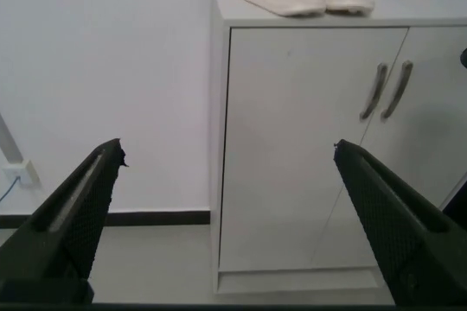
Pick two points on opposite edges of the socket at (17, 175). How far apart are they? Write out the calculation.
Real size: about 6.6 cm
Opposite edges: (7, 178), (34, 171)
Size in the image = sqrt((34 - 7)^2 + (178 - 171)^2) = 28 px
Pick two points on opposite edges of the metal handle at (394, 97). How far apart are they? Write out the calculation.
Real size: about 7.7 cm
Opposite edges: (386, 118), (410, 61)
Size in the image = sqrt((410 - 386)^2 + (118 - 61)^2) = 62 px
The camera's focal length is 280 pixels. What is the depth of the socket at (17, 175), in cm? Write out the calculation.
Depth = focal length * real size / size in the image = 280 * 6.6 / 28 = 66.0 cm
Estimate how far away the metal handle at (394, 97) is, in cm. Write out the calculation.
Depth = focal length * real size / size in the image = 280 * 7.7 / 62 = 34.8 cm
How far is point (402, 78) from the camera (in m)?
0.357
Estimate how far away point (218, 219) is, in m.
0.515
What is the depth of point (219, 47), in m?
0.345
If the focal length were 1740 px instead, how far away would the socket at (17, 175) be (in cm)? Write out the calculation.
Depth = focal length * real size / size in the image = 1740 * 6.6 / 28 = 410.1 cm
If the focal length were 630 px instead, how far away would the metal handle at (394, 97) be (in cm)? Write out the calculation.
Depth = focal length * real size / size in the image = 630 * 7.7 / 62 = 78.2 cm
